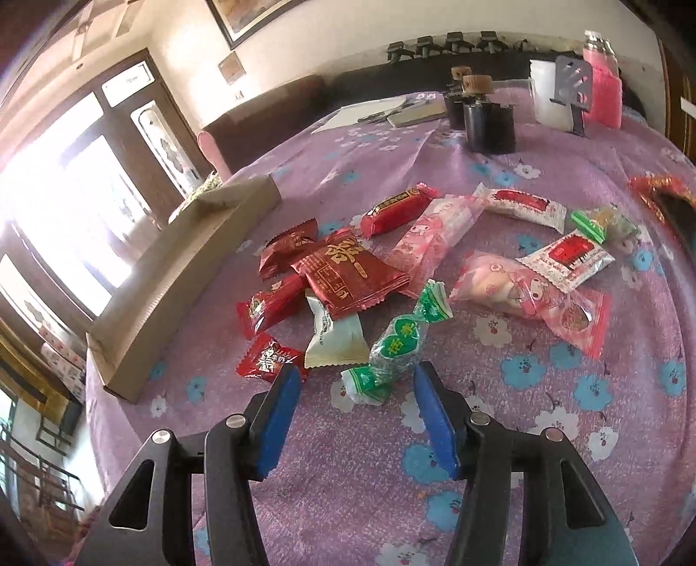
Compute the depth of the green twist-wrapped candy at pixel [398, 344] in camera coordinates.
Close to 0.123 metres.
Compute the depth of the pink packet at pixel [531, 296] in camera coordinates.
Close to 0.113 metres.
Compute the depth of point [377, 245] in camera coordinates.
Close to 0.199 metres.
